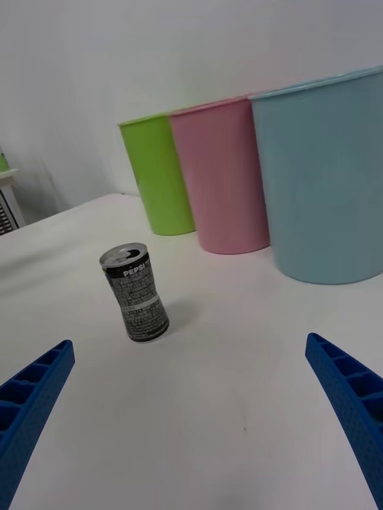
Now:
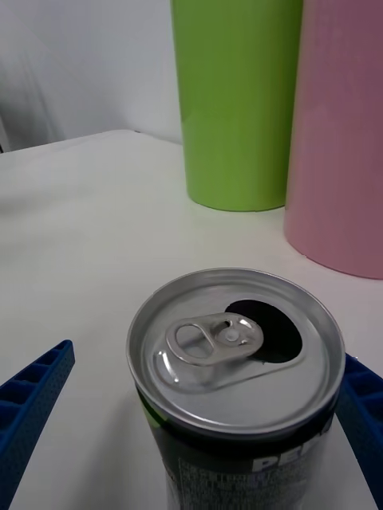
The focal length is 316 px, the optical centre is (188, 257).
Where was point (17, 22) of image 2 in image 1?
[27, 127]
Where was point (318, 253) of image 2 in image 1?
[210, 248]
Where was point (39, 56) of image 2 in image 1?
[45, 148]
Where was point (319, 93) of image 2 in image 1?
[186, 174]
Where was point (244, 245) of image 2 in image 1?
[177, 251]
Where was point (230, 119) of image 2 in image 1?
[160, 187]
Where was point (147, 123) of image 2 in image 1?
[128, 187]
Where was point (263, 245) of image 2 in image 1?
[187, 250]
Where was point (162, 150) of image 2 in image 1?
[139, 204]
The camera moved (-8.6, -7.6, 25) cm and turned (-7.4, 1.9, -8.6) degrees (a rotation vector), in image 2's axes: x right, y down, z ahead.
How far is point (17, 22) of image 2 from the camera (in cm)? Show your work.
Match in image 1: (27, 127)
Lens distortion: too large to triangulate
Depth ≈ 110.9 cm
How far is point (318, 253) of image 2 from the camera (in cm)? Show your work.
Match in image 1: (210, 248)
Lens distortion: small
With the camera's turn undone = (210, 248) rotated by (7.4, -1.9, 8.6) degrees = (204, 210)
Shift in x = 204 - 318 = -114 px
Pixels from centre = 204 - 188 = 16 px
Depth = (focal length * move right - pixels from centre * move ahead) / shift = (316 * (-8.6) - 16 * 25) / (-114) = (-2717.6 - 400) / (-114) = -3117.6 / (-114) = 27.3 cm
